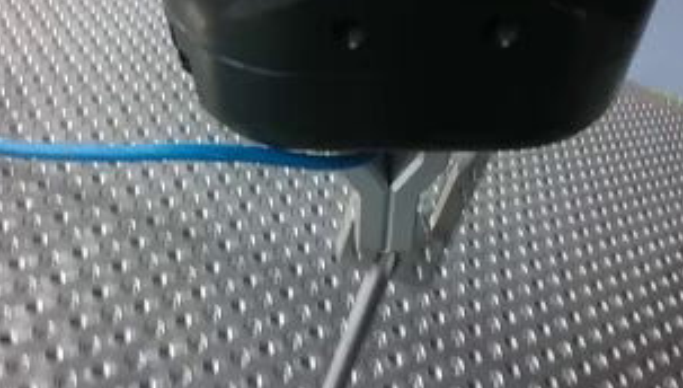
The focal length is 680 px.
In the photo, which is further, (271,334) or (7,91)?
(7,91)

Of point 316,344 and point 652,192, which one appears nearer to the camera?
point 316,344

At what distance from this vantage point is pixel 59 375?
0.898 feet

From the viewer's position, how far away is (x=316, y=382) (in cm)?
30.7

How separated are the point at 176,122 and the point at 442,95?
389 millimetres

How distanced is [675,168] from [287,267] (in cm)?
42.8

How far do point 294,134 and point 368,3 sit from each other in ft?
0.072

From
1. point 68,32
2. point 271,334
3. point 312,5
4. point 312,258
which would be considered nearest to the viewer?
point 312,5

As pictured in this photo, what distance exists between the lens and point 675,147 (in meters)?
0.672

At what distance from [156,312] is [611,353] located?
250mm

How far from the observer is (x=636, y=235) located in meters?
0.502

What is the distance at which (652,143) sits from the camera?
0.666 m

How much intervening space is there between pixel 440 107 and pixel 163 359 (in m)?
0.241

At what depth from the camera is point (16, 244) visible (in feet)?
1.071

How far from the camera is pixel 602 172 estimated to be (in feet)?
1.896

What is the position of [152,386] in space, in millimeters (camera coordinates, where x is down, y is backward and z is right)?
(80, -282, -78)

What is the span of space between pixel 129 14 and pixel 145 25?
2.2 centimetres

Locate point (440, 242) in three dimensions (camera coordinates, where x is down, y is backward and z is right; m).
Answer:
(0.014, -0.204, 0.029)

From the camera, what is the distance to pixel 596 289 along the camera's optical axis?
43.0 cm

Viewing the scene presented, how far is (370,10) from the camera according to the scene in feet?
0.250

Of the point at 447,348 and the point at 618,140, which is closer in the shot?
the point at 447,348

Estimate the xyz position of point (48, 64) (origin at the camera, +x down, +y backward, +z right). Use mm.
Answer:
(-89, -470, -201)

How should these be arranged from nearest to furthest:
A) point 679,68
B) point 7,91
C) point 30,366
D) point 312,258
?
point 30,366
point 312,258
point 7,91
point 679,68
